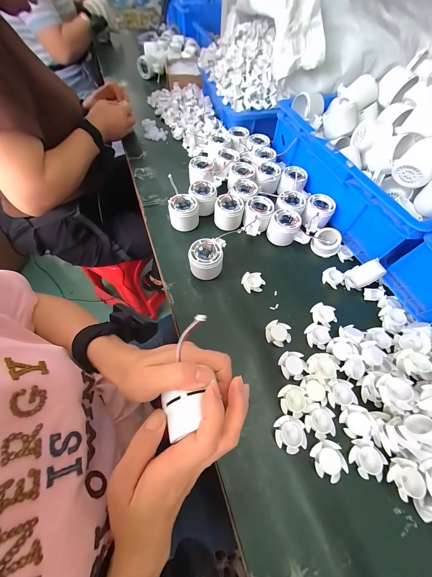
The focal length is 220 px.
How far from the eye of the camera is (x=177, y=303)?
1.232 ft

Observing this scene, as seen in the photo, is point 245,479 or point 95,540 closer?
point 95,540

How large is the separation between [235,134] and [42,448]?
67.3cm

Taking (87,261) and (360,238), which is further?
(87,261)

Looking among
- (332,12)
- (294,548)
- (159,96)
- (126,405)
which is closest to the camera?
(294,548)

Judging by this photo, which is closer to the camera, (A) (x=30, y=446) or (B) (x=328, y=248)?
(A) (x=30, y=446)

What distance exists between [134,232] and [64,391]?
531mm

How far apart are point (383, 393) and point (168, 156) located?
655 millimetres

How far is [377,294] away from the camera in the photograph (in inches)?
15.42

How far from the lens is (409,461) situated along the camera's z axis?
26.0cm

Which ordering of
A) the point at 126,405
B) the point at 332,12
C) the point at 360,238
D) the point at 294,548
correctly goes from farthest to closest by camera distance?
the point at 332,12
the point at 360,238
the point at 126,405
the point at 294,548

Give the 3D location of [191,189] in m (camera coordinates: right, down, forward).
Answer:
(-0.050, -0.203, 0.445)

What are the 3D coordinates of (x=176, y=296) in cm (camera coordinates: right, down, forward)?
(-6.9, 1.4, 38.1)

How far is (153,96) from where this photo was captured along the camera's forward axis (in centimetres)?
67.8

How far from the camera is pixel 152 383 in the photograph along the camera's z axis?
18.5 cm

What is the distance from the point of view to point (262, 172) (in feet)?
1.601

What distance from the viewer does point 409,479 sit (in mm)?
255

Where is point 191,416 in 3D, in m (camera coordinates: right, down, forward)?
(-0.021, 0.107, 0.182)

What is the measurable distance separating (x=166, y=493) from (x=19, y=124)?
555 millimetres

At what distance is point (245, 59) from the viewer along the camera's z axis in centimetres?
56.0

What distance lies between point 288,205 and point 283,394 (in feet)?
1.131

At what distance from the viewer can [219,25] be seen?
0.824m

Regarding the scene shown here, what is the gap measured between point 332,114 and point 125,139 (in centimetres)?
53.5
